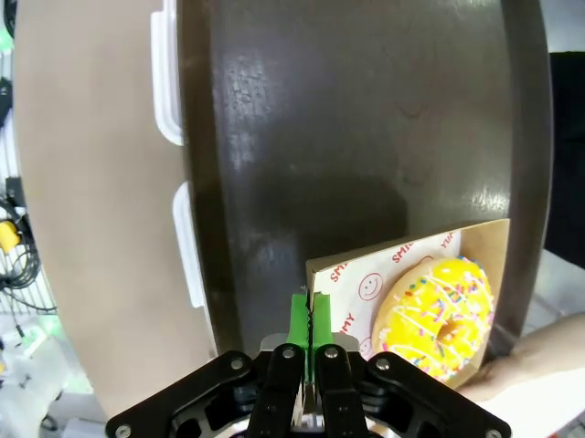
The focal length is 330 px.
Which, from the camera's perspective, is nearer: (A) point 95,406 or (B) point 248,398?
(B) point 248,398

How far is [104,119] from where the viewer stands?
37.3cm

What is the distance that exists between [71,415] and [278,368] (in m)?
2.471

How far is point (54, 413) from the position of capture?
158.3 cm

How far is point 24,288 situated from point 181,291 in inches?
18.24

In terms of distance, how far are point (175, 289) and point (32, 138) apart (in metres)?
0.315

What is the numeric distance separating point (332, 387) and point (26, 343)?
786 mm

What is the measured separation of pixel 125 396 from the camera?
50.3 cm

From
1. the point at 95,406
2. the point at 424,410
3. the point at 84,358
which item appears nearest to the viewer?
the point at 424,410

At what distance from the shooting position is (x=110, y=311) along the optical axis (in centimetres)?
45.1

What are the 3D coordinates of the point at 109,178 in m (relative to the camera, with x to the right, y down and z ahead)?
(-0.255, -0.065, 0.397)

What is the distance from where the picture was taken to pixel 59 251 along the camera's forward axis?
0.411m

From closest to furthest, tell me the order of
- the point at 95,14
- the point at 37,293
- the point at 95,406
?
the point at 95,14, the point at 37,293, the point at 95,406

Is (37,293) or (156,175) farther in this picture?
(37,293)

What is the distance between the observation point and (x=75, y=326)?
44.8 cm

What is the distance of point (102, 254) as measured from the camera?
0.425 m

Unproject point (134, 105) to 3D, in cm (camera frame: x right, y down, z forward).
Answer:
(-21.1, -15.7, 37.6)

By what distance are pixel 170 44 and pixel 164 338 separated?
0.428m

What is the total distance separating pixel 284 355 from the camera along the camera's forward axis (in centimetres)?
10.4

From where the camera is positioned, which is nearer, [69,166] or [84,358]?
[69,166]

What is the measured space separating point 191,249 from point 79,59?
0.310 metres

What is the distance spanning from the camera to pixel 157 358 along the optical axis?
0.487 m

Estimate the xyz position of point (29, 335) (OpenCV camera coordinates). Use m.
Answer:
(-0.610, 0.250, 0.549)
